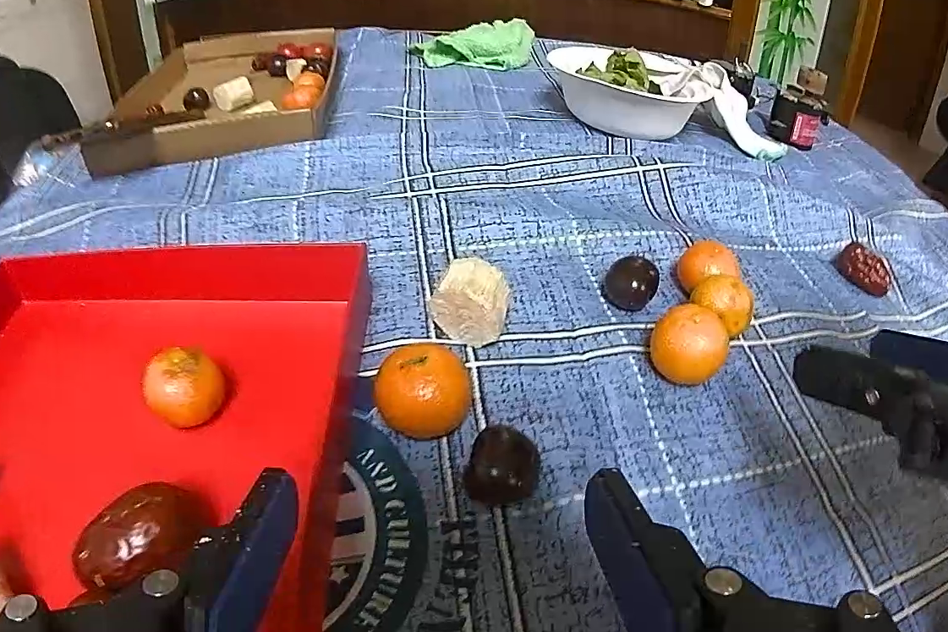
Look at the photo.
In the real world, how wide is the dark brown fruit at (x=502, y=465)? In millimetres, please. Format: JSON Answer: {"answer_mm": 24}
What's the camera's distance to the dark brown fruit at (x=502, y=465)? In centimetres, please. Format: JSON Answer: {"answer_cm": 16.7}
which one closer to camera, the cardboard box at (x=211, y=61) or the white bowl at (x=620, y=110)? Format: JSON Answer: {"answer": "white bowl"}
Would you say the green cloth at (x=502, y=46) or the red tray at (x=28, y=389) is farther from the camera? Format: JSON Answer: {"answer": "green cloth"}
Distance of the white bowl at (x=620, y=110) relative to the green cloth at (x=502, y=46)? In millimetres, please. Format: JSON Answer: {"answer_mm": 241}
